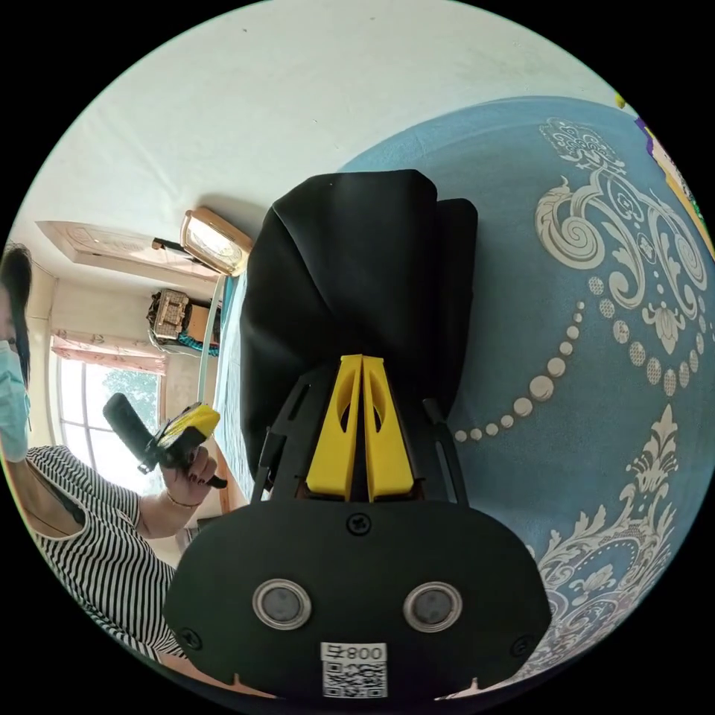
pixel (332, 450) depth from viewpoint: 6.9 centimeters
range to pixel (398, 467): 6.4 centimeters
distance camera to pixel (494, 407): 14.1 centimeters
